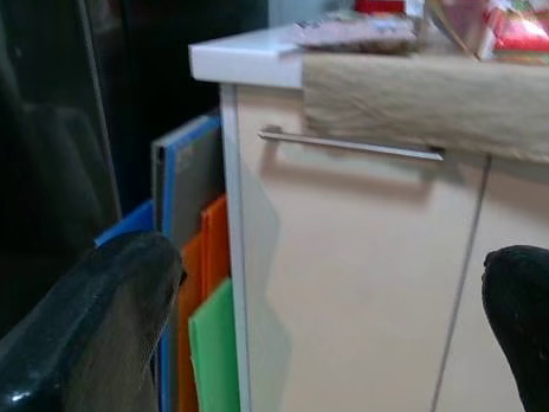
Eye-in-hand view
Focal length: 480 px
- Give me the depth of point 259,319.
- roughly 27.8 in
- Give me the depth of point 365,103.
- roughly 19.0 in
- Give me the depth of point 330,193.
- roughly 22.3 in
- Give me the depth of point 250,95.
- roughly 21.8 in
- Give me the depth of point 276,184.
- roughly 23.3 in
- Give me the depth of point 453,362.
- roughly 23.5 in
